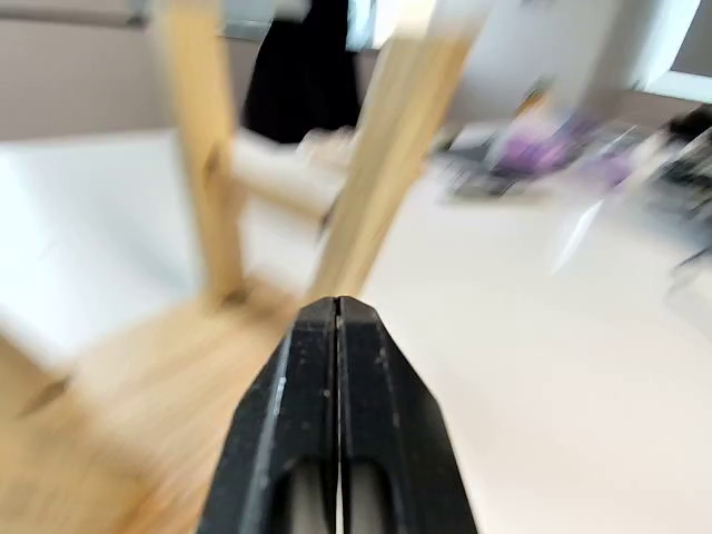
Query: depth of the spot at (247, 286)
A: 28.9 cm B: 49.3 cm
Result: A
Query: Report the depth value at the spot at (287, 354).
A: 4.1 cm B: 2.6 cm C: 6.7 cm D: 10.8 cm
Result: C
Query: Tell me the distance from the viewpoint to the spot at (126, 375).
A: 52.3 cm B: 21.3 cm C: 33.3 cm D: 13.6 cm
Result: B
Query: Along the viewing direction, how far away is the spot at (224, 460)?
A: 5.8 cm B: 3.0 cm
Result: A
